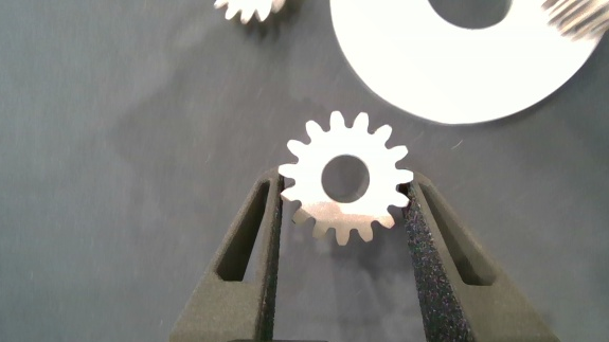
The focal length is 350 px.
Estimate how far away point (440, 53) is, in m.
0.180
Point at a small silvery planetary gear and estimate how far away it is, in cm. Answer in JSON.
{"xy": [345, 177], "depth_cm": 18.8}
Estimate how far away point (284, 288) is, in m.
0.191
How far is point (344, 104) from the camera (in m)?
0.187
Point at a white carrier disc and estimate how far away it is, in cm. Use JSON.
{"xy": [397, 64], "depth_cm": 18.2}
